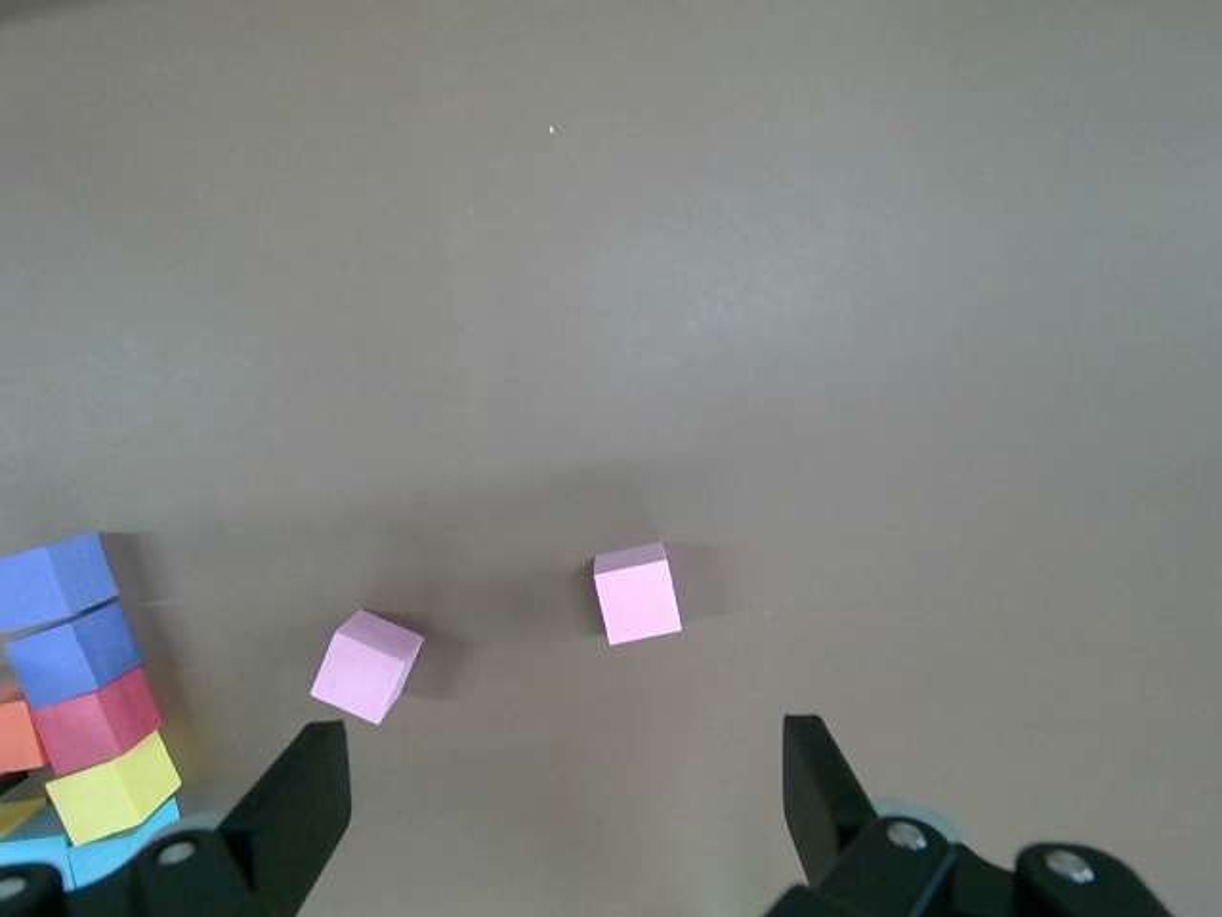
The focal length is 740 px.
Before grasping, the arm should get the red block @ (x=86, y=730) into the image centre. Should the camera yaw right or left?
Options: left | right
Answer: left
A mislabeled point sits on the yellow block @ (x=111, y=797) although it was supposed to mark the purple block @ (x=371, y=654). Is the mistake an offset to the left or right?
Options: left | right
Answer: left
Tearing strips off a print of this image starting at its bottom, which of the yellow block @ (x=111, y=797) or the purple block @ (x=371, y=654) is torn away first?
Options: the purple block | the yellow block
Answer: the yellow block
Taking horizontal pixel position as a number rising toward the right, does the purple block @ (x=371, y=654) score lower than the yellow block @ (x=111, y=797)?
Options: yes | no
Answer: no
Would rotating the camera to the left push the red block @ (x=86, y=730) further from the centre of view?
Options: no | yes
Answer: no
